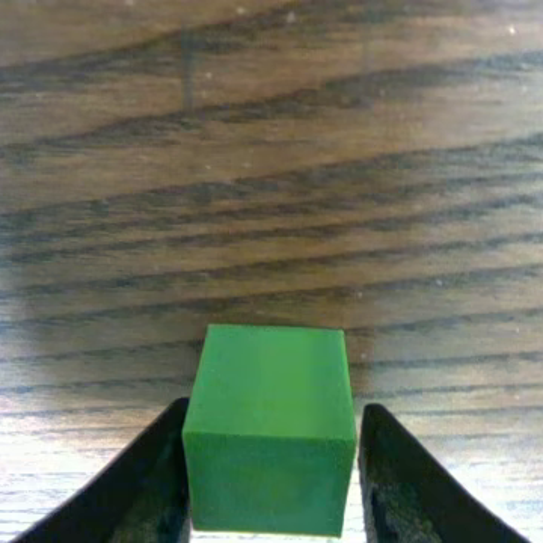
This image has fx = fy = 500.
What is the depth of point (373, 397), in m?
0.104
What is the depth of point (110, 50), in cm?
7.1
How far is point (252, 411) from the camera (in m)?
0.076
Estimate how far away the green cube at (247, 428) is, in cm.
7.3
